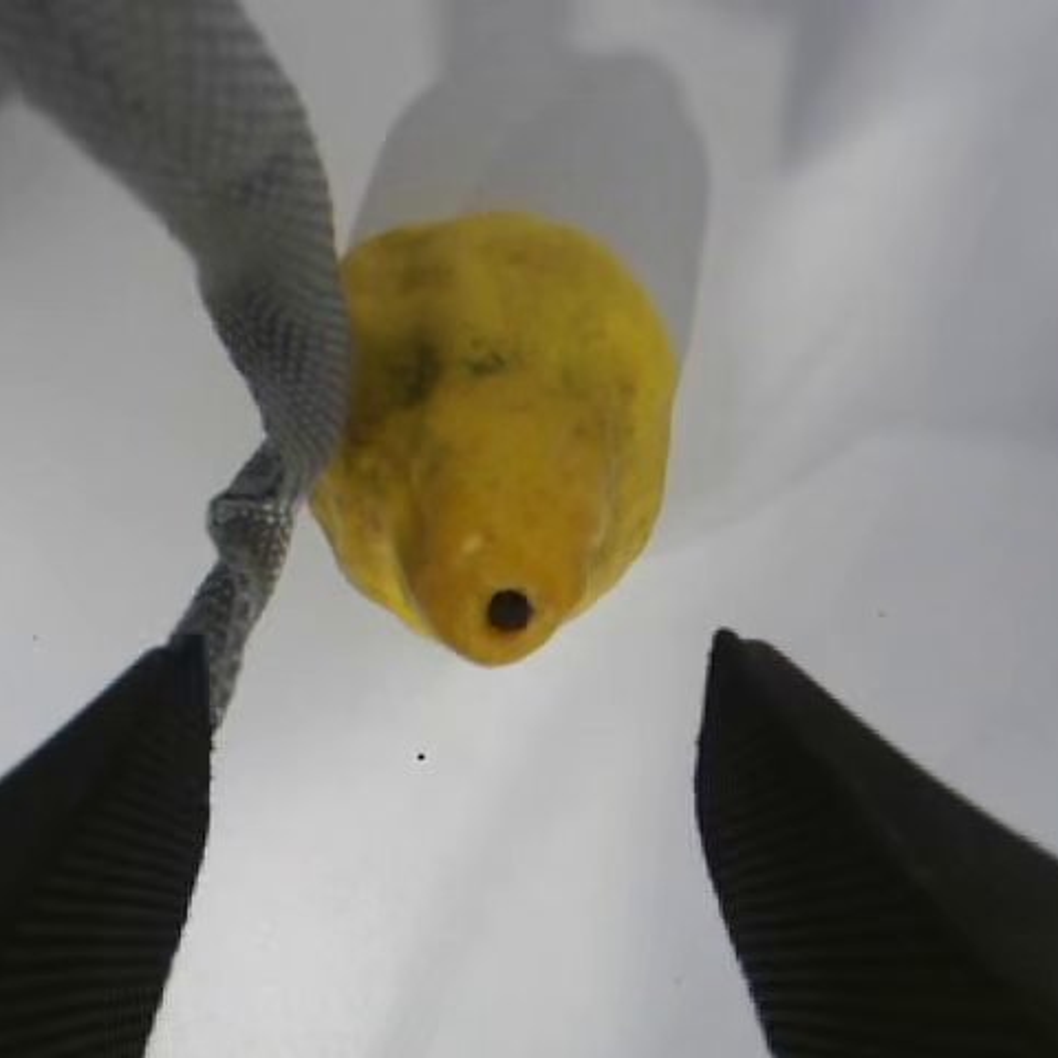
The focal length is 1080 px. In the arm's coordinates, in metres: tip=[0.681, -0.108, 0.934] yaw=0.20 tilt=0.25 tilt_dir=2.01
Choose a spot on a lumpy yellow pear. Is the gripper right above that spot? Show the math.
Lumpy yellow pear: at (488, 497)
Going straight down, the gripper lands at: (457, 654)
Offset right in the image ≈ 0.004 m
Offset up in the image ≈ 0.021 m
Image right, in the arm's axes = (cos(yaw), sin(yaw)) = (cos(0.20), sin(0.20)) = (0.980, 0.199)
Image up, in the arm's axes = (-sin(yaw), cos(yaw)) = (-0.199, 0.980)
Move = offset right × image right + offset up × image up = 0.004 × (0.980, 0.199) + 0.021 × (-0.199, 0.980) = (0.000, 0.021) m
Target = tip + move = (0.681, -0.108) + (0.000, 0.021) = (0.681, -0.087) m
Length of the move = √(0.000² + 0.021²) = 0.021 m
Lined up (within 0.02 m)? 0.021 ≥ 0.02, so no
